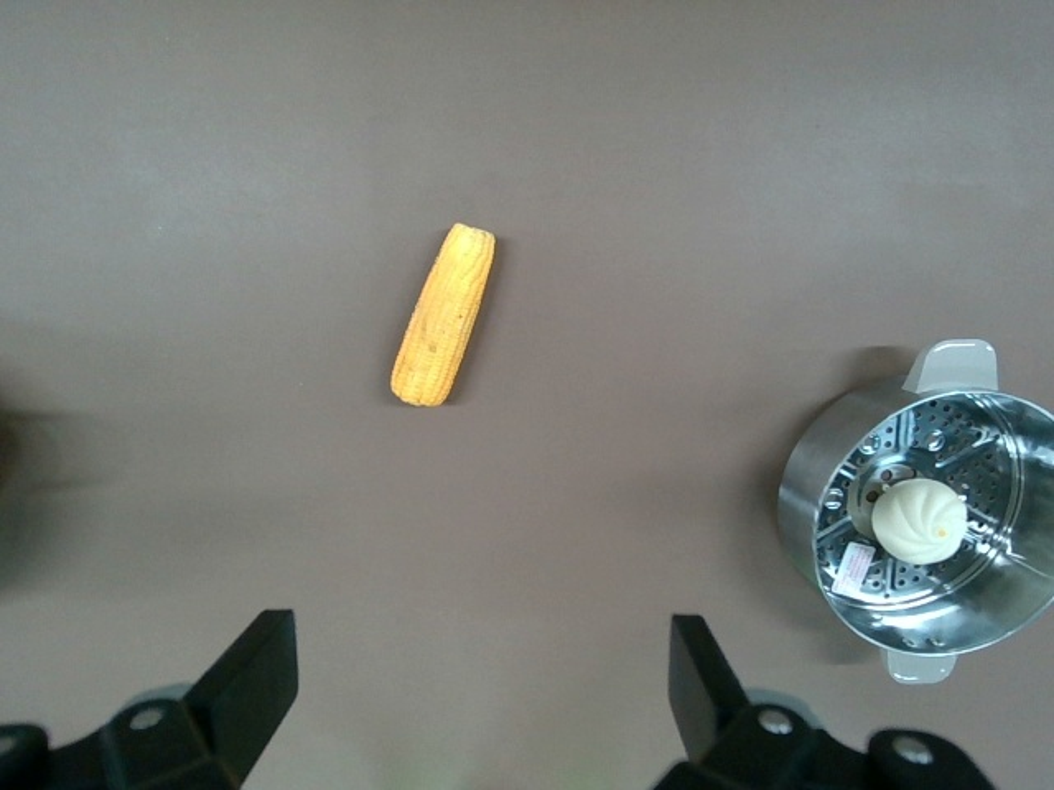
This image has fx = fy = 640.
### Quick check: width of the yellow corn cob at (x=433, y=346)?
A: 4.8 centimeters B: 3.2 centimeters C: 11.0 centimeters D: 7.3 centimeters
A: 4.8 centimeters

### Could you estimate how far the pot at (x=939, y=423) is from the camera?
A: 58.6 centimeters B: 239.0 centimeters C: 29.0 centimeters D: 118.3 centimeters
A: 58.6 centimeters

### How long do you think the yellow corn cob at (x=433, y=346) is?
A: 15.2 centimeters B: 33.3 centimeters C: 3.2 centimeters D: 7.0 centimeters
A: 15.2 centimeters

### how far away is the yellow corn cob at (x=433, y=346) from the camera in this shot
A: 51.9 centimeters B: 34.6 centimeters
A: 51.9 centimeters

